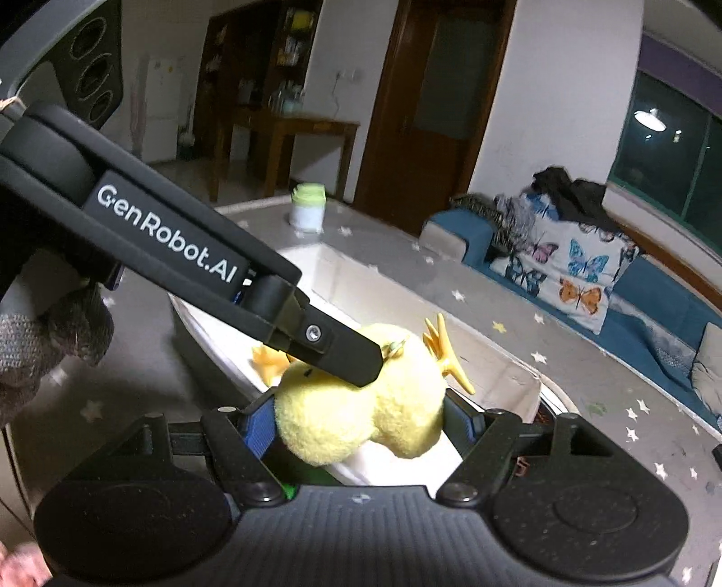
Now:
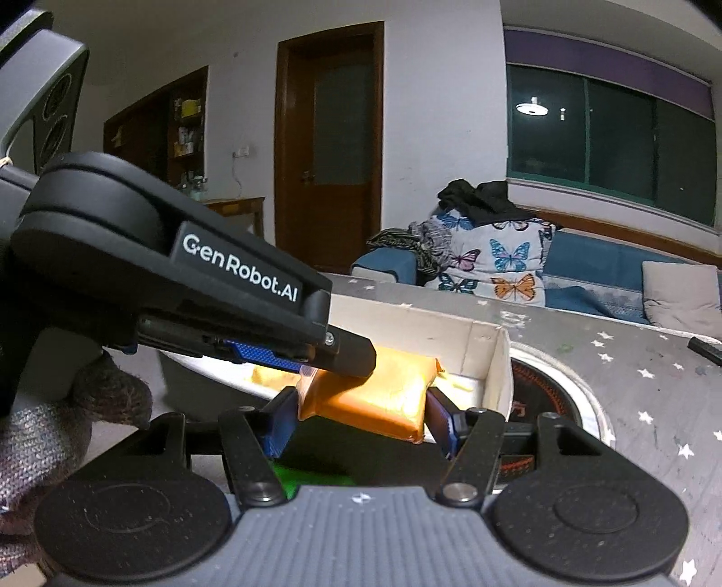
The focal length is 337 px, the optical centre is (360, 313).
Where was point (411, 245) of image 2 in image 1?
[492, 217]
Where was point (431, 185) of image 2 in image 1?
[529, 164]
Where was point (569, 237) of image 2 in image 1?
[648, 266]
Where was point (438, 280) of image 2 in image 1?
[508, 261]
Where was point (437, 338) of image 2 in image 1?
[470, 361]
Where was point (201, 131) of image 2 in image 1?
[308, 45]
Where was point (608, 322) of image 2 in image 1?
[652, 389]
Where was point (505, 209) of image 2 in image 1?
[595, 214]
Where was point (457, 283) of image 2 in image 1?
[526, 271]
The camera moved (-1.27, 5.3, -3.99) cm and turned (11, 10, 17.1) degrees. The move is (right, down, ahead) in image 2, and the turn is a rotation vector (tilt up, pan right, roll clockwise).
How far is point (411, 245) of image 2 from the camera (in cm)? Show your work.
In image 1: (492, 217)
Lens distortion: too large to triangulate
Depth by eye ≈ 157.3 cm
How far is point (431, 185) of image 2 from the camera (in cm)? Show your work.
In image 1: (529, 164)
Lens distortion: too large to triangulate
Depth by eye ≈ 191.5 cm
